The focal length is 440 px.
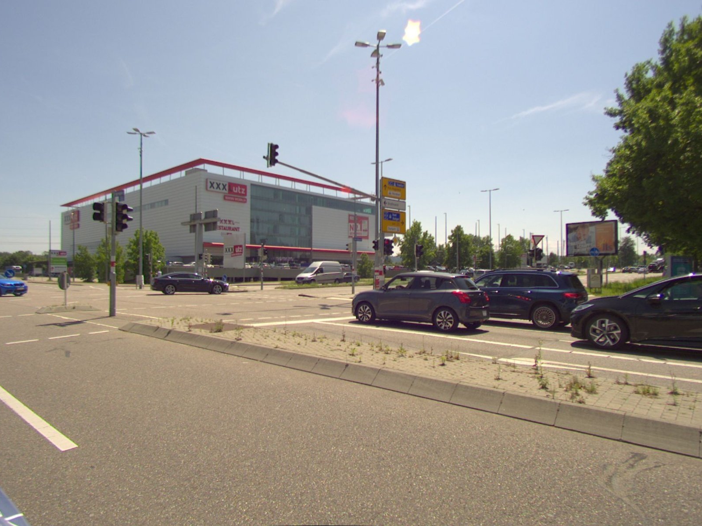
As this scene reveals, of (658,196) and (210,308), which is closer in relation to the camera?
(210,308)

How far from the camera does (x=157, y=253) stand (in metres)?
61.9

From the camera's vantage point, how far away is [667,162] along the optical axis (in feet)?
80.2

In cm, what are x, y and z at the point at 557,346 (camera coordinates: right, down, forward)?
(406, 160, 888)

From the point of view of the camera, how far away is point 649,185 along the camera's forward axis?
21.6 metres

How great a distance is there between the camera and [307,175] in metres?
18.7

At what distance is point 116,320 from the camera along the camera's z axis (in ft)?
37.4

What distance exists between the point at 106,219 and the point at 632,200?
81.0 ft

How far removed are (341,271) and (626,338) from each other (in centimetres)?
3457

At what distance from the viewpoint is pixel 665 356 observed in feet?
26.4

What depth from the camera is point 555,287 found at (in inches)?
488

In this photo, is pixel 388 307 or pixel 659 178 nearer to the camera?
pixel 388 307

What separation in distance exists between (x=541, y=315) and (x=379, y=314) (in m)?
4.53

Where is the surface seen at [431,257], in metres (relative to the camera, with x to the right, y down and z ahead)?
(14.50, -0.95, 80.81)

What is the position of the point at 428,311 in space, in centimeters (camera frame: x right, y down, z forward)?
(193, 118, 1110)

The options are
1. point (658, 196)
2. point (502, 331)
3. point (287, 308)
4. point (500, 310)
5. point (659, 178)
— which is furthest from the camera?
point (658, 196)

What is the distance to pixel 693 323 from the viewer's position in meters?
8.14

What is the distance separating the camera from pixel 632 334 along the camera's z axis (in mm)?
8801

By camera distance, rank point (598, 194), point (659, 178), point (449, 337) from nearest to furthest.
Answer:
point (449, 337), point (659, 178), point (598, 194)

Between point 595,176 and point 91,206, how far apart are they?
26.3 m

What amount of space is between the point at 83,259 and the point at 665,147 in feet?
270

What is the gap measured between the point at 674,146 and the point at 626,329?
53.6 feet

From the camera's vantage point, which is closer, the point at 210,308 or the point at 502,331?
the point at 502,331
